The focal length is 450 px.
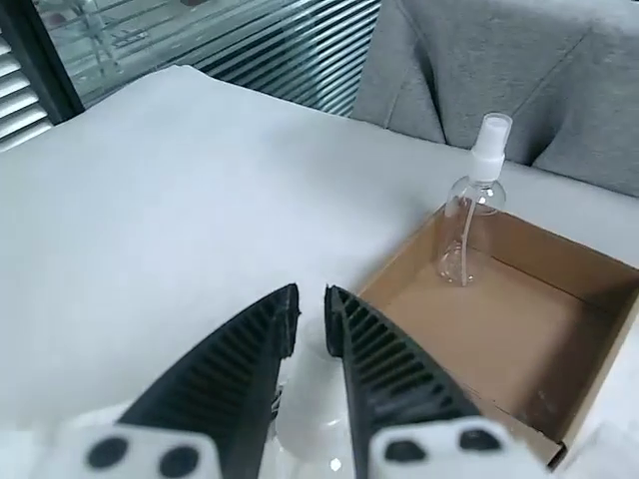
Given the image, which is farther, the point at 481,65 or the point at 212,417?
the point at 481,65

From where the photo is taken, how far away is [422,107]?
529 millimetres

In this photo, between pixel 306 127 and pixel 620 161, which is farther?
pixel 306 127

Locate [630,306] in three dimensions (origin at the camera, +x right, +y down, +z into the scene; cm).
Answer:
(21.8, 5.2, 31.2)

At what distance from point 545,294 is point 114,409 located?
0.350 meters

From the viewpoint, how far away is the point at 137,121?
63.8 cm

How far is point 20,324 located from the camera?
396 mm

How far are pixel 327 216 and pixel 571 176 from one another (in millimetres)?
254

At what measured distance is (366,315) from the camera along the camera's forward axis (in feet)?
0.412

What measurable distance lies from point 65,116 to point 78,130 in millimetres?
43

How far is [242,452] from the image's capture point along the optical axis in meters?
0.086

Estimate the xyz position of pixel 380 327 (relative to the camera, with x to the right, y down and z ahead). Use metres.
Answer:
(0.017, 0.025, 0.117)

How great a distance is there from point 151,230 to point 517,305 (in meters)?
0.356

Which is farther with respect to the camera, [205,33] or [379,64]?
[205,33]

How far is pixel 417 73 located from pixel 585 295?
289 millimetres

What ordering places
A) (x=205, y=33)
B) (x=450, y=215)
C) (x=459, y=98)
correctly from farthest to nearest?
1. (x=205, y=33)
2. (x=459, y=98)
3. (x=450, y=215)

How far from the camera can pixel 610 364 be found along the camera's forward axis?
0.891ft

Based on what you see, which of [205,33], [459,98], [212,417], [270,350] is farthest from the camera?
[205,33]

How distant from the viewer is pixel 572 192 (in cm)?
46.3

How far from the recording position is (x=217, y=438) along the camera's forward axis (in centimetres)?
8.0

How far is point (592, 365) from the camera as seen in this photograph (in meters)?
0.329

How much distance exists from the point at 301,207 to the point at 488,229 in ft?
0.640

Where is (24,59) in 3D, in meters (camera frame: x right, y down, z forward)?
(-0.374, -0.223, 0.584)
